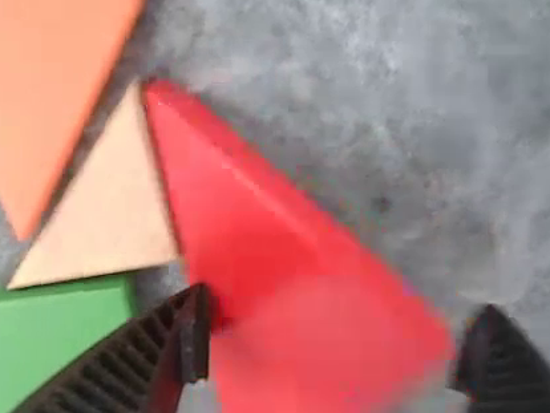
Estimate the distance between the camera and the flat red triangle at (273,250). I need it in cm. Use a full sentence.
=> From the lens, the flat red triangle at (273,250) is about 10.5 cm away.
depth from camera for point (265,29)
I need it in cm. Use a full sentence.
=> The photo places point (265,29) at a depth of 10.7 cm.
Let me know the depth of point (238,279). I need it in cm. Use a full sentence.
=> The estimated depth of point (238,279) from the camera is 11.1 cm.
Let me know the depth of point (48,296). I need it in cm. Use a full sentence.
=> The distance from the camera to point (48,296) comes out to 11.3 cm.
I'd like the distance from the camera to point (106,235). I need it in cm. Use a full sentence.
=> Measured from the camera, point (106,235) is 11.0 cm away.
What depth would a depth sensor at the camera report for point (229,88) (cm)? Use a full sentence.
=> The camera sees point (229,88) at a depth of 11.0 cm.
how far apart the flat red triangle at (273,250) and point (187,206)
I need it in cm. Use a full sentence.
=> As the crow flies, the flat red triangle at (273,250) to point (187,206) is 1.8 cm.
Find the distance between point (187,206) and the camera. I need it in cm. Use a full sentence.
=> From the lens, point (187,206) is about 10.9 cm away.
